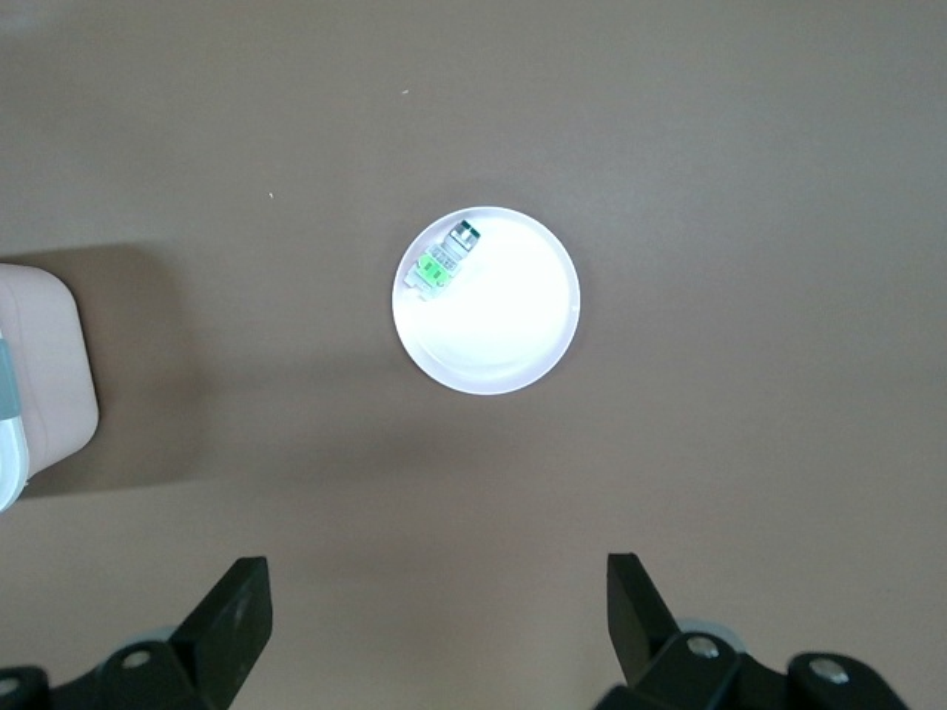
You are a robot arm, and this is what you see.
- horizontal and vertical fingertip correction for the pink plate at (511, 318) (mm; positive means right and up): (49, 50)
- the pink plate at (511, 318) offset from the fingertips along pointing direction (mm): 423
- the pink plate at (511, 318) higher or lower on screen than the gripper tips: higher
